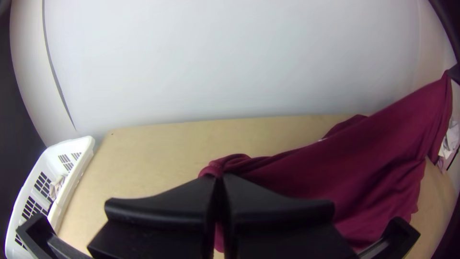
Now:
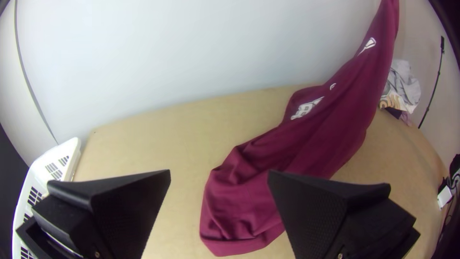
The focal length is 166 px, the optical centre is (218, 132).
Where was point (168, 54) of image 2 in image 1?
[205, 59]
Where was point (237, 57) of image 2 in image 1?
[283, 72]
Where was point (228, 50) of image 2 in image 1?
[275, 63]
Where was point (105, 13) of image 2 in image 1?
[136, 4]
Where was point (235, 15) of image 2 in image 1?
[285, 23]
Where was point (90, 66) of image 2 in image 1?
[116, 61]
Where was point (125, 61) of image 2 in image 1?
[156, 60]
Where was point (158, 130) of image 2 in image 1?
[181, 148]
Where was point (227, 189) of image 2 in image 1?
hidden
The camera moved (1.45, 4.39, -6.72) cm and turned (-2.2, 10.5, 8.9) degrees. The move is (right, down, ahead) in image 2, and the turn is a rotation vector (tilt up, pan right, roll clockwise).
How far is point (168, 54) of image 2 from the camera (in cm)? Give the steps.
Same point in image 1: (205, 59)
Lens distortion: too large to triangulate
Depth by eye ≈ 47.6 cm
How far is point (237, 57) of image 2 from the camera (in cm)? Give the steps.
Same point in image 1: (283, 72)
Lens distortion: too large to triangulate
Depth by eye ≈ 53.5 cm
